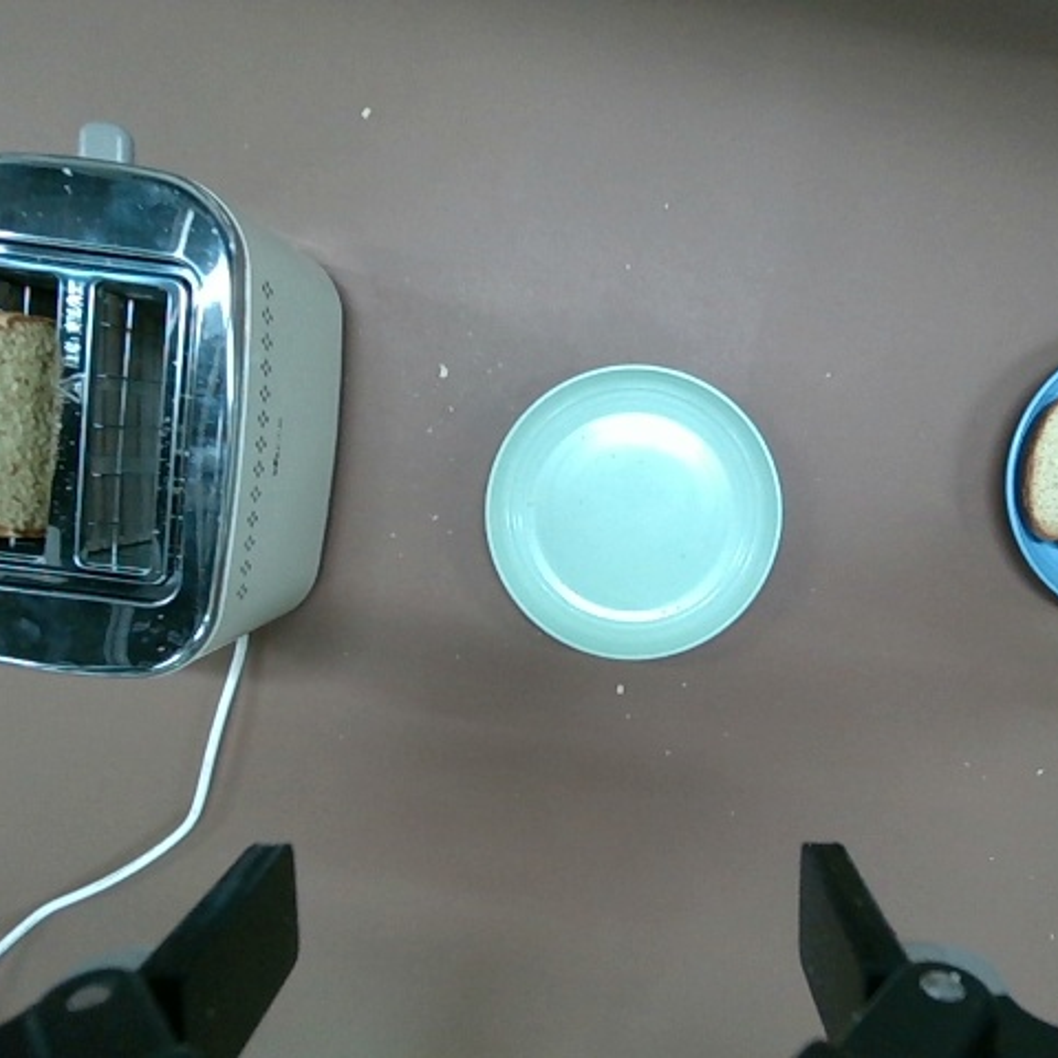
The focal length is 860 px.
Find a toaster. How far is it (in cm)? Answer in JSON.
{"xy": [197, 325], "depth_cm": 40.3}
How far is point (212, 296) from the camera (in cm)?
40.2
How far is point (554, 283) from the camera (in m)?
0.580
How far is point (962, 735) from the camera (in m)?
0.615
